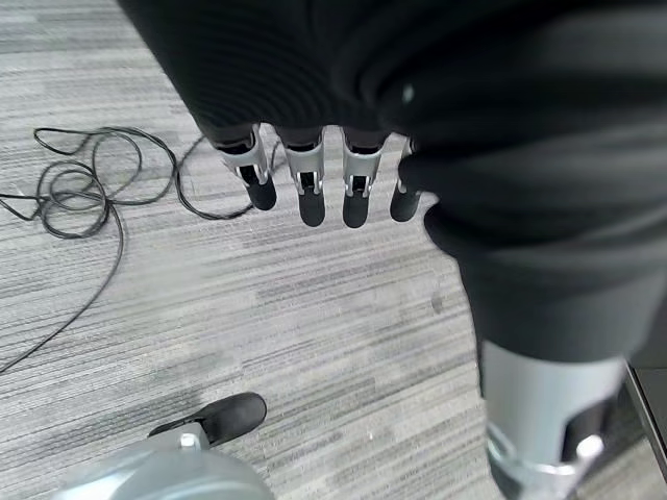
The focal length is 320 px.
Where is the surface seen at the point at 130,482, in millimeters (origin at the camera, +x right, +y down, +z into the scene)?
(-178, 179, 275)

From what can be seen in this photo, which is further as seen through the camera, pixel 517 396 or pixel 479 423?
pixel 479 423

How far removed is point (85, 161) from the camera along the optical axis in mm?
593

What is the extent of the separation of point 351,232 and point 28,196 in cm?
57.9

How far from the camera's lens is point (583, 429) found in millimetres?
68

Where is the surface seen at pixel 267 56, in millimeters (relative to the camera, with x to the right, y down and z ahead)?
(-14, -41, 62)

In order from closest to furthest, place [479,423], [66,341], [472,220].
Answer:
[472,220], [66,341], [479,423]

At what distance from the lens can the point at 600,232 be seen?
47 mm

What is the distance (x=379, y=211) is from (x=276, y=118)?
2.118 feet

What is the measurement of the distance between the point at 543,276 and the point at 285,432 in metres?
0.595

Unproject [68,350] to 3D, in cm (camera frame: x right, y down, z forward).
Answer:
(-44.0, 12.8, 52.3)

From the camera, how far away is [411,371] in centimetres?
65.2

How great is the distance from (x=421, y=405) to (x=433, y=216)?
0.657 metres

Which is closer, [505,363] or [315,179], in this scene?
[505,363]

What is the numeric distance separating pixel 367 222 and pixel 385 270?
0.110 metres

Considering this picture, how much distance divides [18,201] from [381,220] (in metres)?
0.663

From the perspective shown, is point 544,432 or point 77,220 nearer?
point 544,432

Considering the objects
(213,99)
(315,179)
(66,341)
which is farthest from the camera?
(66,341)

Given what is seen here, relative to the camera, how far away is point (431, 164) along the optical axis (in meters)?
0.057

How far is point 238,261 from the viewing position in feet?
1.989

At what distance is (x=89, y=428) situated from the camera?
0.507 m

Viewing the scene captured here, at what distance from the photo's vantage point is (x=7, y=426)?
48.0 cm

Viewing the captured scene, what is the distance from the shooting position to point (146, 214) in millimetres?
591
